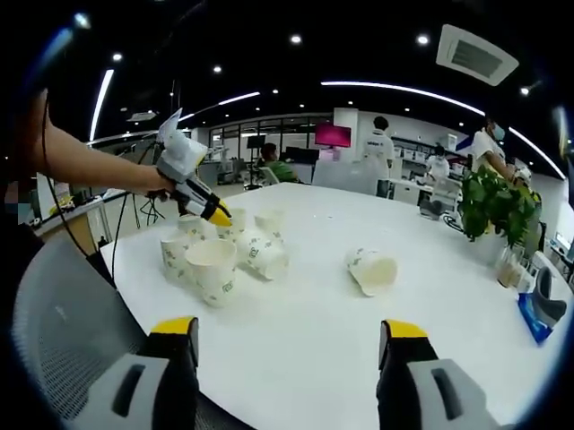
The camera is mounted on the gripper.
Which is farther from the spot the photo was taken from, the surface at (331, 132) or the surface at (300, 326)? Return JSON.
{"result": "surface at (331, 132)"}
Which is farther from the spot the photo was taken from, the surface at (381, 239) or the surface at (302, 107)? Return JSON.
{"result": "surface at (302, 107)"}
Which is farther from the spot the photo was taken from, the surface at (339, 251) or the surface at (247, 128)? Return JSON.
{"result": "surface at (247, 128)"}
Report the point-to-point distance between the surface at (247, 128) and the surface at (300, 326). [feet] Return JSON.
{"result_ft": 19.7}
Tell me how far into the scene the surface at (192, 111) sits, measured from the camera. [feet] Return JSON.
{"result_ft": 14.3}
